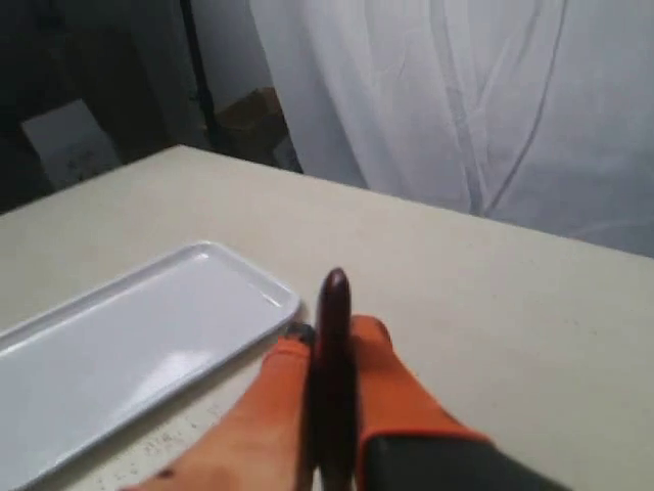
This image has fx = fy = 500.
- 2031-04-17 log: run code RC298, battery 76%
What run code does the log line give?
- The run code in the log line is RC298.
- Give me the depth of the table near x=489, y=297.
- The camera is 41.5 cm from the table near x=489, y=297.
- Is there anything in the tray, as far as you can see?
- No, the part of the tray in view looks empty.
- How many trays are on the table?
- There is one tray on the table.
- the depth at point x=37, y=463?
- Its depth is about 34.0 cm.
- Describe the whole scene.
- A pale table fills most of the view, with a shallow white or light grey tray on its left side and orange and black gripper fingers reaching in from the bottom. Behind the table hangs a whitish sheet with creases, and the upper left is dark, with some boxes or similar items in the background.
